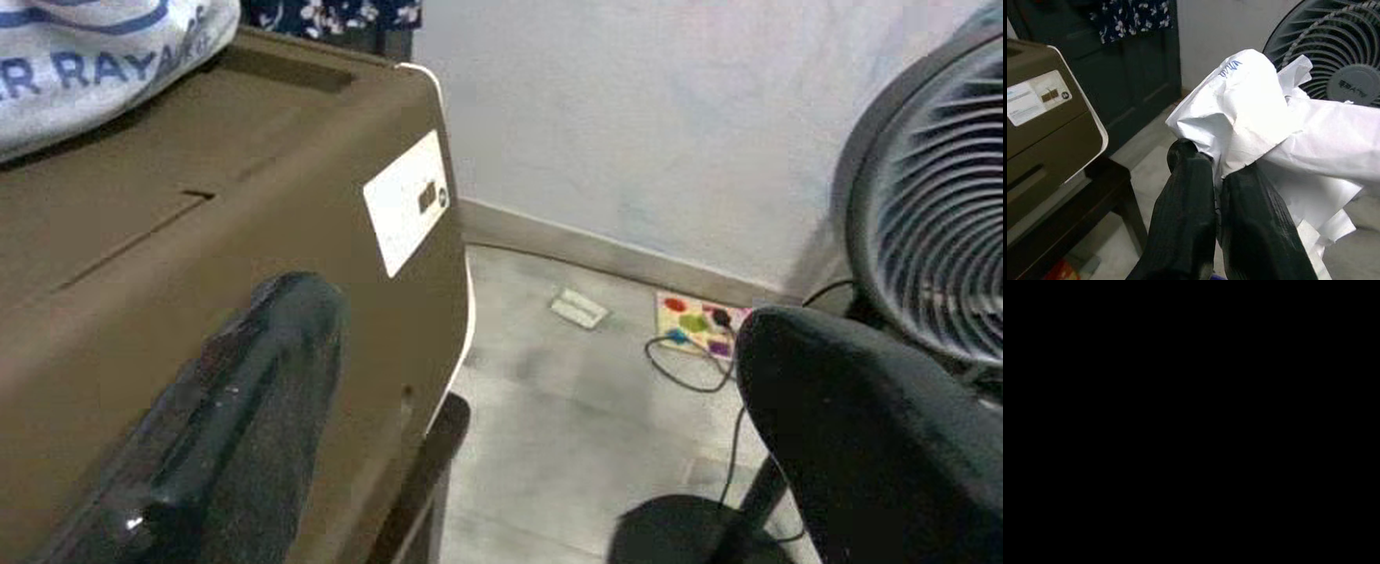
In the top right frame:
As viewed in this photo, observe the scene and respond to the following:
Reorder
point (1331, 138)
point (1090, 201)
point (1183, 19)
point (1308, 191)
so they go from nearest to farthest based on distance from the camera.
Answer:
point (1331, 138) < point (1308, 191) < point (1090, 201) < point (1183, 19)

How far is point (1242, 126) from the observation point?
7.4 centimetres

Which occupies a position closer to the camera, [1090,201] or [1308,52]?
[1308,52]

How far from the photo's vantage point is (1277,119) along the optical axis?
0.08m

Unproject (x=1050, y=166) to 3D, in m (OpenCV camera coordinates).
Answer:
(-0.223, 0.045, 0.370)

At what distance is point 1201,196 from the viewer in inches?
2.39

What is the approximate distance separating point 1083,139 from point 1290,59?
0.35 metres

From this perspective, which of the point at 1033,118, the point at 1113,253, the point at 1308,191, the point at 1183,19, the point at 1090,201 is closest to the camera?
the point at 1308,191

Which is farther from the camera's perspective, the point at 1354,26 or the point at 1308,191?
the point at 1354,26

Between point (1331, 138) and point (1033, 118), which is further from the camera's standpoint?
point (1033, 118)

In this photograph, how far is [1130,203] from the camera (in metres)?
0.60

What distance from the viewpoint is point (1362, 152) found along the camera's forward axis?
0.07 m

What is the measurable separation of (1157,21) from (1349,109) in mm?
1097

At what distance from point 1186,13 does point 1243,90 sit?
4.284 ft

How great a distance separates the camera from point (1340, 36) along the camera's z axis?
296 mm

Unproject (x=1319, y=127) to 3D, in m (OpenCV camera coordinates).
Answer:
(0.043, -0.004, 0.079)

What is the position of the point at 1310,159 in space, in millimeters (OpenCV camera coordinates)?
(38, 7, 76)

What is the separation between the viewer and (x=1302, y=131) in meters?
0.08

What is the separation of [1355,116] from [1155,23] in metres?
1.10

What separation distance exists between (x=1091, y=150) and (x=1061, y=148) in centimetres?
5.6

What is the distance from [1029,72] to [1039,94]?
1.31 inches

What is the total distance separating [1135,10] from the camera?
3.102 feet

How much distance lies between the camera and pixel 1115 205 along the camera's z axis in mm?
541
